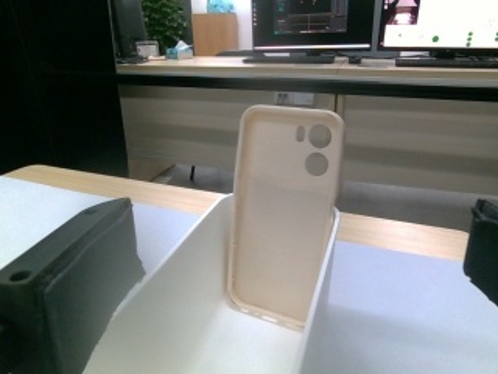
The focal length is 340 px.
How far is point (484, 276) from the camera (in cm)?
8.4
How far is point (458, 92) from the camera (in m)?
0.93
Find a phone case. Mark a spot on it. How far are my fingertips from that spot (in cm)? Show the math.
Where the fingertips would meet: pixel (295, 205), depth ~ 11.2 cm
Phone case: pixel (287, 187), depth ~ 26.4 cm
Ahead = object depth - fingertip depth = 26.4 - 11.2 = 15.2 cm
Right of the fingertips ~ 0.6 cm
Down from the fingertips ~ -0.5 cm
Distance = sqrt(ahead**2 + right**2 + down**2) = sqrt(15.2**2 + 0.6**2 + (-0.5)**2) = 15.2 cm
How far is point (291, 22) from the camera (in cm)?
165.4
